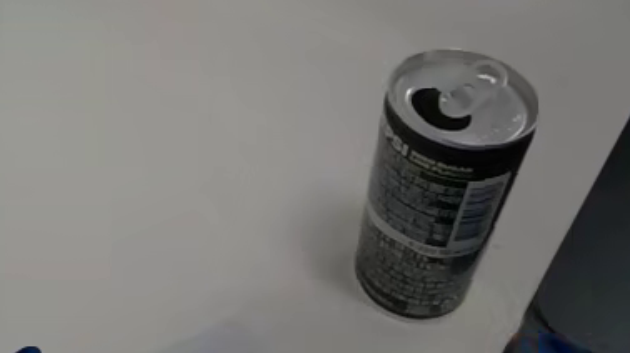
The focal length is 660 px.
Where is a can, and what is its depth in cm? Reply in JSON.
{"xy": [449, 145], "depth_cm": 20.9}
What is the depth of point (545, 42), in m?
0.43
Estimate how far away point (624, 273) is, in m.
1.40
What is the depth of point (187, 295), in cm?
28.4
